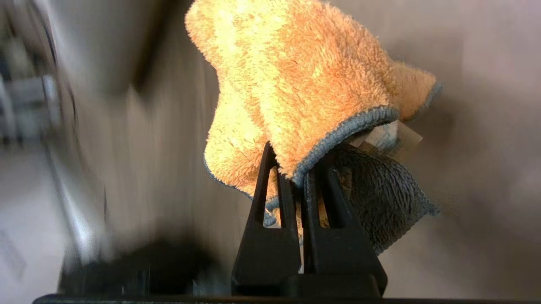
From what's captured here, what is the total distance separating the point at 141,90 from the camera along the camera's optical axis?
1.735 feet

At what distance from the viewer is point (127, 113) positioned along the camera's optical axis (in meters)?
0.603

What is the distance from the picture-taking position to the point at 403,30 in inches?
8.10

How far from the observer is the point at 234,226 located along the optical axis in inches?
19.23

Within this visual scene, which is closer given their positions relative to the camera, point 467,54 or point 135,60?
point 467,54

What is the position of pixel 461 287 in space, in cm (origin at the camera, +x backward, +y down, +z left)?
(-23.9, 11.8, -16.8)

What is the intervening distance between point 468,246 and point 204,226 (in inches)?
17.70

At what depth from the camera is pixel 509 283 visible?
0.211m

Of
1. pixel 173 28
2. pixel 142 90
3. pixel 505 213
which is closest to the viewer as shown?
pixel 505 213

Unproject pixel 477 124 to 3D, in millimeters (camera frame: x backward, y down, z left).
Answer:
(-193, -21, -147)

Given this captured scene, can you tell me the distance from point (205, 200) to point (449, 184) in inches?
16.25

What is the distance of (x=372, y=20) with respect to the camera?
0.217 m

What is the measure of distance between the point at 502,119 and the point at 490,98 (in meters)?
0.017

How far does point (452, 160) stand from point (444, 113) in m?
0.038

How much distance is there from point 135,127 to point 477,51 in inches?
24.21

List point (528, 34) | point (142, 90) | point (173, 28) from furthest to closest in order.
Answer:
point (142, 90)
point (173, 28)
point (528, 34)

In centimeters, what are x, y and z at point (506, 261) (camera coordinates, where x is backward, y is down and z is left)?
(-20.8, 8.3, -18.1)

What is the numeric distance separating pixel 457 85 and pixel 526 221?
0.352 feet

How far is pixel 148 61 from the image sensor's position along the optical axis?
1.532 ft

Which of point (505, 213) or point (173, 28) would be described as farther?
point (173, 28)

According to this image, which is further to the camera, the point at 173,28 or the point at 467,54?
the point at 173,28

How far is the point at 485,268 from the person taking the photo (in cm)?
22.0

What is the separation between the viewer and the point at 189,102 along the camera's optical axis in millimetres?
446
